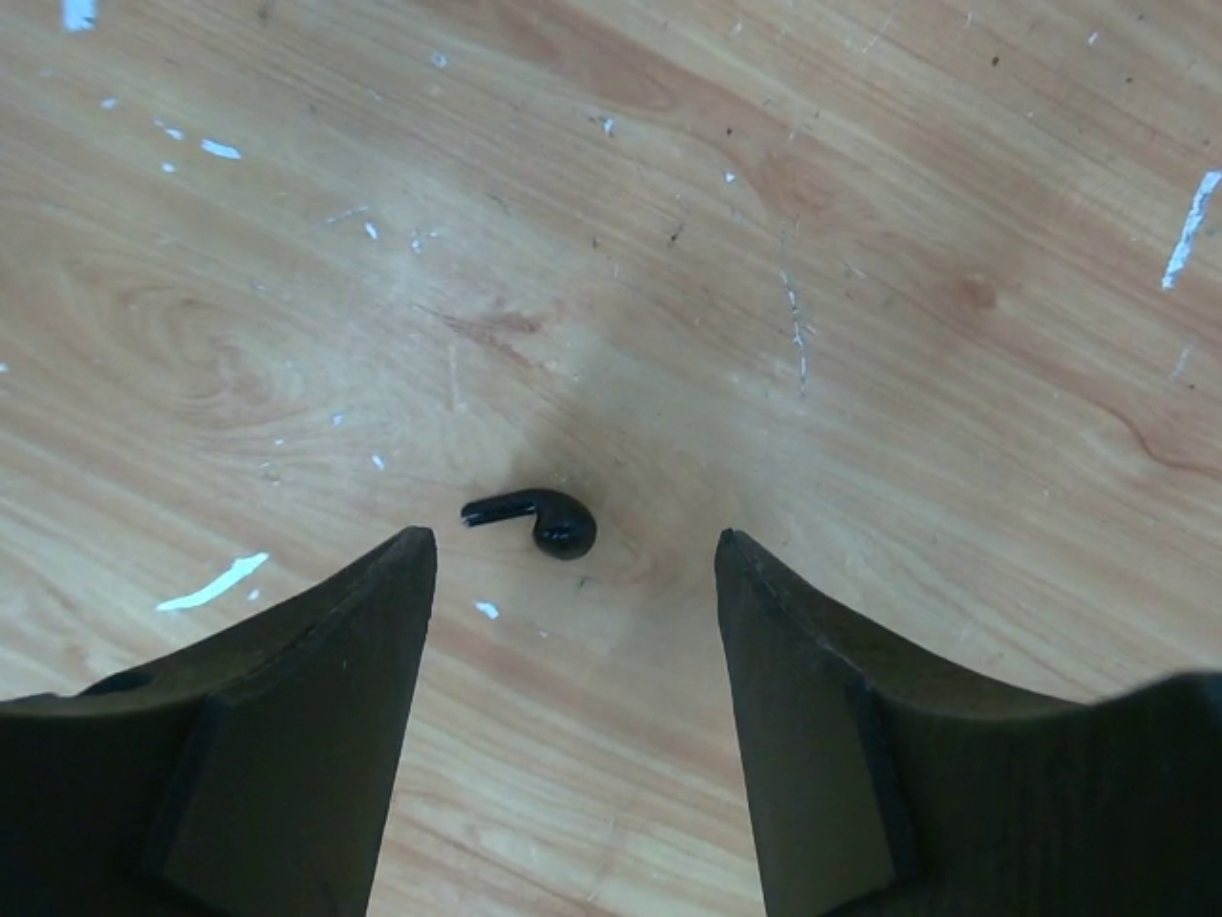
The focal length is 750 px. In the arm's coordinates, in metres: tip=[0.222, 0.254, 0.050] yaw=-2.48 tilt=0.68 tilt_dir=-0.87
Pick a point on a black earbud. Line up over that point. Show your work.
Black earbud: pixel (566, 530)
Where the gripper would land: (581, 514)
Error right in the image ≈ -0.004 m
Error up in the image ≈ -0.003 m
Image right, in the arm's axes = (cos(yaw), sin(yaw)) = (cos(-2.48), sin(-2.48)) = (-0.789, -0.614)
Image up, in the arm's axes = (-sin(yaw), cos(yaw)) = (0.614, -0.789)
Move = error right × image right + error up × image up = -0.004 × (-0.789, -0.614) + (-0.003) × (0.614, -0.789) = (0.001, 0.005) m
New position = tip + move = (0.222, 0.254) + (0.001, 0.005) = (0.223, 0.259) m
Distance to move = √(0.001² + 0.005²) = 0.005 m
Lined up already (within 0.02 m)? 0.005 < 0.02, so yes
